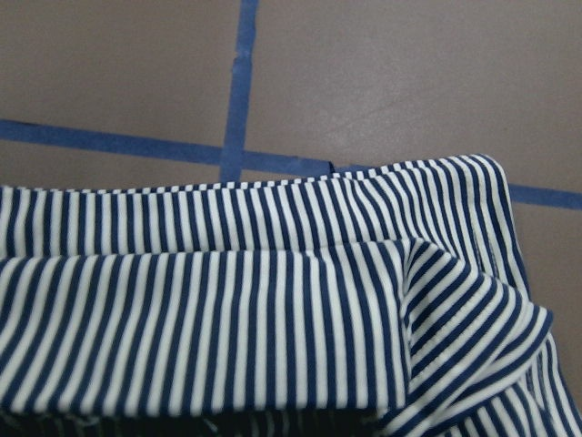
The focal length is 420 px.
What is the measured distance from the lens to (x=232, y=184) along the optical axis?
192mm

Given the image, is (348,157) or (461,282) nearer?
(461,282)

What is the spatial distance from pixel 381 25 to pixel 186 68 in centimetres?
11.5

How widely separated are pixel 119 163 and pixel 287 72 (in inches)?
3.81

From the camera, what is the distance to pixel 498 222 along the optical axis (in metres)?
0.200

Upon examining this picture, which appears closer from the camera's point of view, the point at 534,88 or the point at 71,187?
the point at 71,187

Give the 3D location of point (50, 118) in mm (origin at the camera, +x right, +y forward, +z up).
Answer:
(-111, 192, 45)

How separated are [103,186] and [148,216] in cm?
2.8

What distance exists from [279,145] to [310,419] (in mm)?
122

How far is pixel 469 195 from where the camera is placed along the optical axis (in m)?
0.202

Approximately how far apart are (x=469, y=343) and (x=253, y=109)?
14.4 centimetres

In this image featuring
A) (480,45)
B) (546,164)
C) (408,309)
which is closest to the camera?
(408,309)

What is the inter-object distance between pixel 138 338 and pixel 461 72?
0.710 ft

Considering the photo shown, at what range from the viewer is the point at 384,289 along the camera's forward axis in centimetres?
16.1

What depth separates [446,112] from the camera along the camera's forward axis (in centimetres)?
22.9

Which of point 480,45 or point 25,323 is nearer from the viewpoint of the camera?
point 25,323

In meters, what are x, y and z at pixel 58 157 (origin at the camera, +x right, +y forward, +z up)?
(-0.104, 0.187, 0.026)

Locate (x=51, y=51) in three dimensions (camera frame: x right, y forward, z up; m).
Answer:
(-0.117, 0.204, 0.081)

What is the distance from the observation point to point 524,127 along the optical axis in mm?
233

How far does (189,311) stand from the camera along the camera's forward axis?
153 mm

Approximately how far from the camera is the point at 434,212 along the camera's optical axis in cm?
19.7

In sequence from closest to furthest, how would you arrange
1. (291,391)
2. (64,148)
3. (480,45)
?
(291,391)
(64,148)
(480,45)

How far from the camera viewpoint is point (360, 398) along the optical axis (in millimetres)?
146
